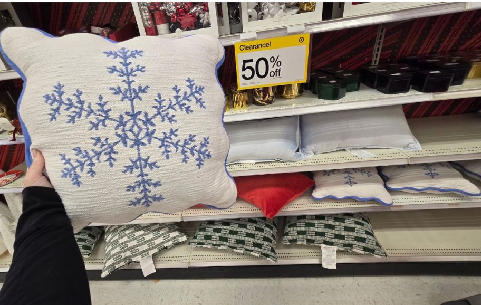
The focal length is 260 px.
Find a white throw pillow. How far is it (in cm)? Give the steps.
Position in the image: (356, 130)
Endpoints: (300, 132), (409, 129)
Apparent size = √((409 - 300)² + (132 - 129)²) = 109 px
Physical size ≈ 40.3 cm
Depth = focal length · physical size / apparent size = 260 · 40.3 / 109 = 96.1 cm
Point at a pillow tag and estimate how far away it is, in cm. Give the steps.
Position in the image: (361, 153)
Endpoints: (346, 149), (375, 156)
Apparent size = √((375 - 346)² + (156 - 149)²) = 30 px
Physical size ≈ 10.9 cm
Depth = focal length · physical size / apparent size = 260 · 10.9 / 30 = 94.5 cm
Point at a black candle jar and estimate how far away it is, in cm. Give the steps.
Position in the image: (432, 80)
Endpoints: (411, 82), (452, 79)
Apparent size = √((452 - 411)² + (82 - 79)²) = 41 px
Physical size ≈ 12.6 cm
Depth = focal length · physical size / apparent size = 260 · 12.6 / 41 = 79.9 cm
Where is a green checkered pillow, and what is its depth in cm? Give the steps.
Position in the image: (334, 232)
Endpoints: (285, 227), (377, 239)
Apparent size = √((377 - 285)² + (239 - 227)²) = 93 px
Physical size ≈ 39.4 cm
Depth = focal length · physical size / apparent size = 260 · 39.4 / 93 = 110.2 cm
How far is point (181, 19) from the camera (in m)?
0.773
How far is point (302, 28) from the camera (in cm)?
74.7
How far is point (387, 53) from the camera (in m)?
1.064
